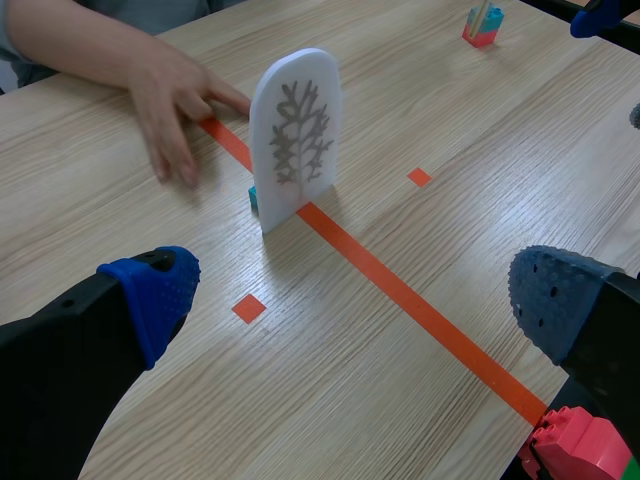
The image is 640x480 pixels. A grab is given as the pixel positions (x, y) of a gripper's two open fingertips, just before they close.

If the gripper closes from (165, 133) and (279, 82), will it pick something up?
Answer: No

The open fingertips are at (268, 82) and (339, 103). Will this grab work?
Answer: Yes

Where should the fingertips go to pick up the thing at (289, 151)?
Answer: [[245, 124], [344, 74]]

